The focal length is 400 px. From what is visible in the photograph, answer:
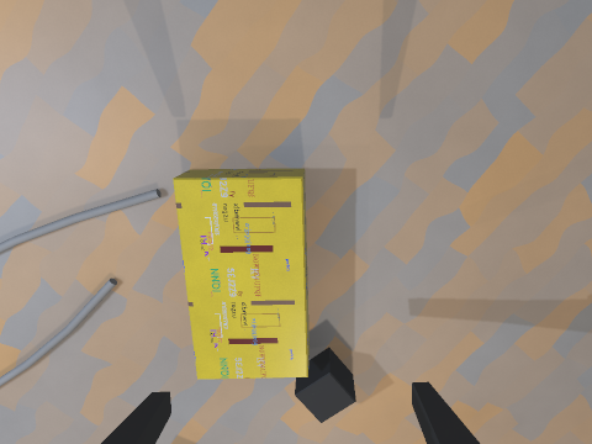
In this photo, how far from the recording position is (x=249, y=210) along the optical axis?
0.669 feet

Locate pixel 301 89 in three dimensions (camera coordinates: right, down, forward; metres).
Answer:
(0.003, -0.070, 0.213)

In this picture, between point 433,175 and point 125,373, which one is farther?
point 125,373

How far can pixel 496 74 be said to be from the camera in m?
0.204

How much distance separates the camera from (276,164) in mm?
225

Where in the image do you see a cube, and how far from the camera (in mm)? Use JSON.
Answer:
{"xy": [326, 386], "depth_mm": 235}

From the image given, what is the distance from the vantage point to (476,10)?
19.6cm

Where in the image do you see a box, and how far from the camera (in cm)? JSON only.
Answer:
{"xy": [246, 270], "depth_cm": 21.4}

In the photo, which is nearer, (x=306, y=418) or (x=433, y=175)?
(x=433, y=175)

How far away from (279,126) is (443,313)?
5.99 inches

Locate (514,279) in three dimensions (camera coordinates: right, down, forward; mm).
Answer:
(135, 35, 236)

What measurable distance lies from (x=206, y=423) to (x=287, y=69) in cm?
23.5

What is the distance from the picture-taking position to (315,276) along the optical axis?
0.799 ft

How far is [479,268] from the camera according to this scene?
0.773 feet

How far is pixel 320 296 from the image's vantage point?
24.7 centimetres

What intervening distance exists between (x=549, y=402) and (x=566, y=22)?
238 mm

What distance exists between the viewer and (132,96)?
0.721 feet

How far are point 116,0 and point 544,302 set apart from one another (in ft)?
0.966
